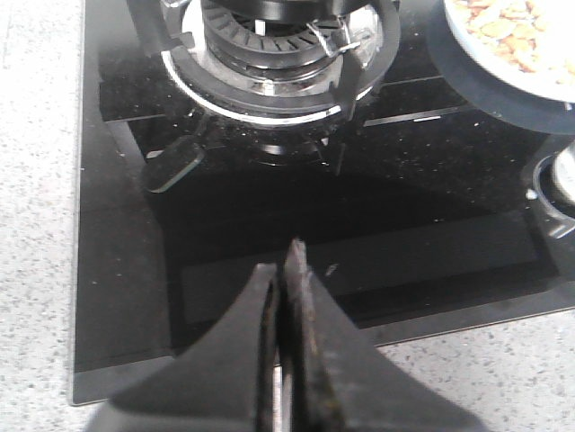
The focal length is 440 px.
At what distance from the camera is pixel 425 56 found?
344 mm

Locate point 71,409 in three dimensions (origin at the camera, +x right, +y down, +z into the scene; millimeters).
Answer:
(-110, 108, 225)

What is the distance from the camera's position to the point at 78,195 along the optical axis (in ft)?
0.918

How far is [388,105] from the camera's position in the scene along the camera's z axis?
31.9 centimetres

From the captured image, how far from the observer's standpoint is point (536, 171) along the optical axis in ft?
0.966

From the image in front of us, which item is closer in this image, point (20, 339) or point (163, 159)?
point (20, 339)

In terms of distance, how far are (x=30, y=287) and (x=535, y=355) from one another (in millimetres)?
285

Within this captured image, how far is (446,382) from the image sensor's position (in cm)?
23.6

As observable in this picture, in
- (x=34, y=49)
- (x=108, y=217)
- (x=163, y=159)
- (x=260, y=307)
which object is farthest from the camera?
(x=34, y=49)

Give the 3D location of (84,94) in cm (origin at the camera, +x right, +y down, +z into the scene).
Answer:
(-14.7, -7.3, 31.9)

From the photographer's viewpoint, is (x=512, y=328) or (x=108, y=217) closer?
(x=512, y=328)

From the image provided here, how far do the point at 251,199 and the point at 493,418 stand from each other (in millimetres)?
179

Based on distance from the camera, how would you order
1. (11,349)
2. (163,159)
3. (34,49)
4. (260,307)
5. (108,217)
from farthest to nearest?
(34,49) > (163,159) > (108,217) > (11,349) > (260,307)

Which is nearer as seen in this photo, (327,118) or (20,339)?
(20,339)

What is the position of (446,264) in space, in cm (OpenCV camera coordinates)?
(9.4, 4.0, 26.3)

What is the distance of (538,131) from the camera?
31.1cm

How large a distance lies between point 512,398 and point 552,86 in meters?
0.203

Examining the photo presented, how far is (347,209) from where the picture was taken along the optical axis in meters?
0.278

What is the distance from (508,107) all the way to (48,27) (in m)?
0.357

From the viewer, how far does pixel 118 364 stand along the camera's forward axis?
0.233 meters

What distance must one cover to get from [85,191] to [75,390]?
117 millimetres

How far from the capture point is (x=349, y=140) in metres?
0.303

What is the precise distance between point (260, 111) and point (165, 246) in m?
0.109
